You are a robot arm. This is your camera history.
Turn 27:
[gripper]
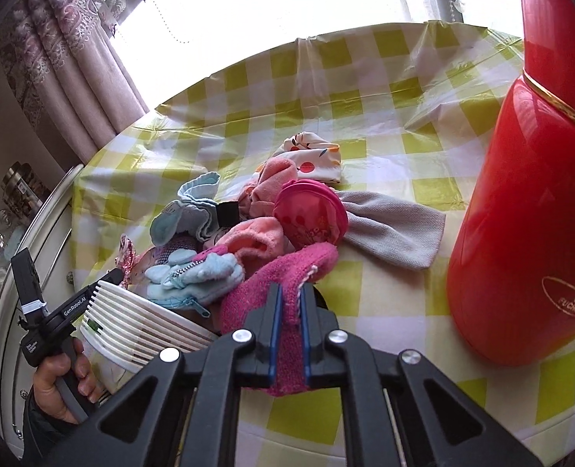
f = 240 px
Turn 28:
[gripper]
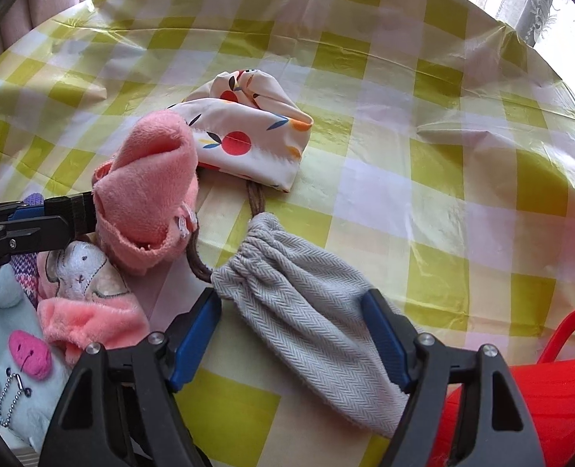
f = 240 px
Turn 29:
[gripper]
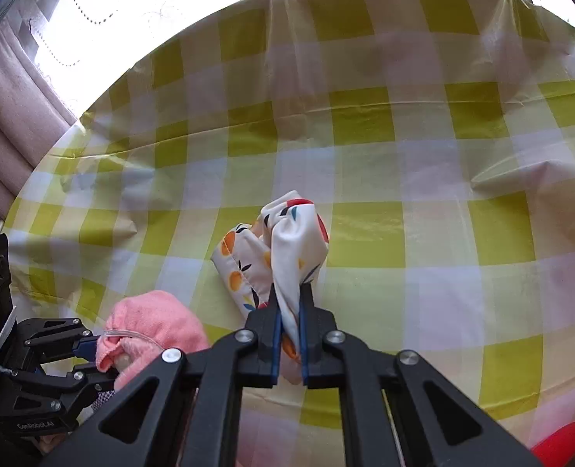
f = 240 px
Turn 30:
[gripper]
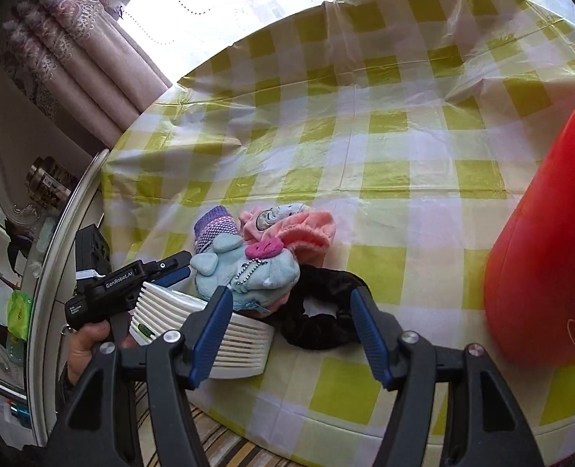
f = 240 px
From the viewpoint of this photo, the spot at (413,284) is 19 cm away.
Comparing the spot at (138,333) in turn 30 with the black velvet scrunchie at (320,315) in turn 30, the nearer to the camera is the spot at (138,333) in turn 30.
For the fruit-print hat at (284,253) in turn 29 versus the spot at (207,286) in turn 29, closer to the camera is the fruit-print hat at (284,253) in turn 29.
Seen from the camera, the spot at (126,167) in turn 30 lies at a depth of 39 cm.
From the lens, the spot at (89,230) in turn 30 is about 21 cm away.
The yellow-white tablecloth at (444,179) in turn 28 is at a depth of 17 cm.
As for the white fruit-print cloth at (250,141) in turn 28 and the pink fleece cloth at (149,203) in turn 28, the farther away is the white fruit-print cloth.
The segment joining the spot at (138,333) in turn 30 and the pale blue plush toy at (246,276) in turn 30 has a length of 10 cm.
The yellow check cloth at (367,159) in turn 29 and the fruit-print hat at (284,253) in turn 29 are 13 cm apart.
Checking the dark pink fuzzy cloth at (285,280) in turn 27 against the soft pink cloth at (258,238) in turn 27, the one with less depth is the dark pink fuzzy cloth.
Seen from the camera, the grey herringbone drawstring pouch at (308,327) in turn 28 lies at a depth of 10 cm.
